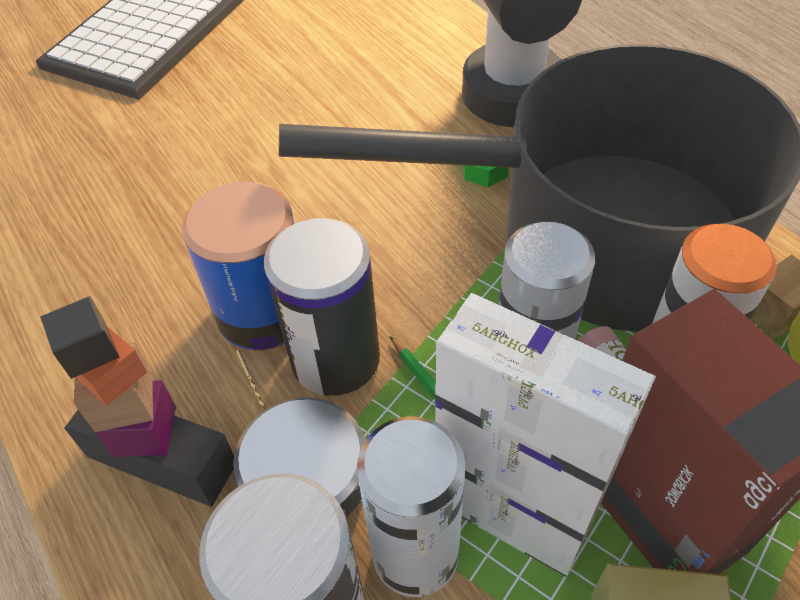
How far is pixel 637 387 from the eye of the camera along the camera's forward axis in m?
0.333

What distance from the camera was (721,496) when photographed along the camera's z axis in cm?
36.7

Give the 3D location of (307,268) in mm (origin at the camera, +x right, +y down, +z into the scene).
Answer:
(-56, -19, 464)

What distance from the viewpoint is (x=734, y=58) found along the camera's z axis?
6.841 feet

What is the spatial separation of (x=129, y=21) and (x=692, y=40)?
1777 mm

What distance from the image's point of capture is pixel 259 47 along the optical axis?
81.5 cm

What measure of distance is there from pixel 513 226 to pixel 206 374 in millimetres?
260

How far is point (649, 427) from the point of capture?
1.305 feet

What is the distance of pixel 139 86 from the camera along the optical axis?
760 millimetres

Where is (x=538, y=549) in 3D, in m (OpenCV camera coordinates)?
(0.083, 0.150, 0.459)

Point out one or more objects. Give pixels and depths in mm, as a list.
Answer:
- box [708,439]: 355 mm
- can [412,503]: 358 mm

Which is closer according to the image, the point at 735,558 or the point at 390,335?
the point at 735,558

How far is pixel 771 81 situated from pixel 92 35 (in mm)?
1806

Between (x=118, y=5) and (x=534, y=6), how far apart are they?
0.480 m

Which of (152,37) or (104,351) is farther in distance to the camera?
(152,37)

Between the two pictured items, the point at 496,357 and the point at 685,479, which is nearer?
the point at 496,357

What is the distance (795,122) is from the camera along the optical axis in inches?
21.27

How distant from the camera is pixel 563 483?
0.381 meters
